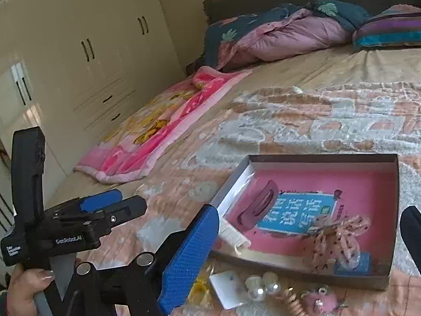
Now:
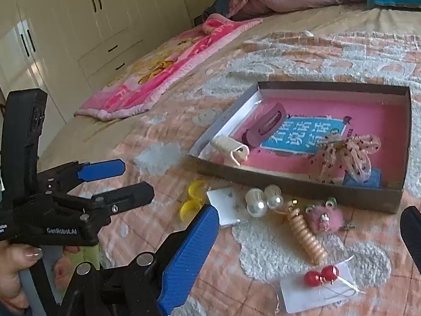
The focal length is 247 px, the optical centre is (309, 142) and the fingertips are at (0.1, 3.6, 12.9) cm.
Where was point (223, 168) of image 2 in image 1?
[222, 255]
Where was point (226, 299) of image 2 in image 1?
out of view
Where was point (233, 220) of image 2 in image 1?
[236, 303]
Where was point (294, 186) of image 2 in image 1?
[289, 273]
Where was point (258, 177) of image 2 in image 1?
[256, 264]
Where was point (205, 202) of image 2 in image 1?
[209, 286]
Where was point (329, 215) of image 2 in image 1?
[322, 300]
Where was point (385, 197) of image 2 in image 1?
[373, 281]
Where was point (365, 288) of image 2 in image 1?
out of view
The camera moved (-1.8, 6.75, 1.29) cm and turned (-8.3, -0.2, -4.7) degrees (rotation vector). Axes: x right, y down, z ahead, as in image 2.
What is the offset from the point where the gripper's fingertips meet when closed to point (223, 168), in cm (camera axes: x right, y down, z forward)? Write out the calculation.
Match in image 1: (222, 255)
Lens distortion: too large to triangulate
Depth by eye ≈ 31.2 cm
Right of the camera ≈ -11.4 cm
Down from the camera ≈ 3.4 cm
Offset = (right, down, depth) - fingertips = (-11.4, 3.4, 31.2) - (0.1, 3.6, 12.9) = (-11.5, -0.2, 18.3) cm
If I closed now, would that point be between the fingertips? no
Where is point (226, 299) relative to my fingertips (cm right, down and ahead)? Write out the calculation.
Match in image 1: out of view, so can't triangulate
Depth by eye ≈ 21.0 cm
Right of the camera ≈ -8.7 cm
Down from the camera ≈ 16.5 cm
Offset = (right, down, depth) - fingertips = (-8.7, 16.5, 21.0) - (0.1, 3.6, 12.9) = (-8.8, 12.9, 8.1) cm
If I closed now, would that point be between the fingertips? no
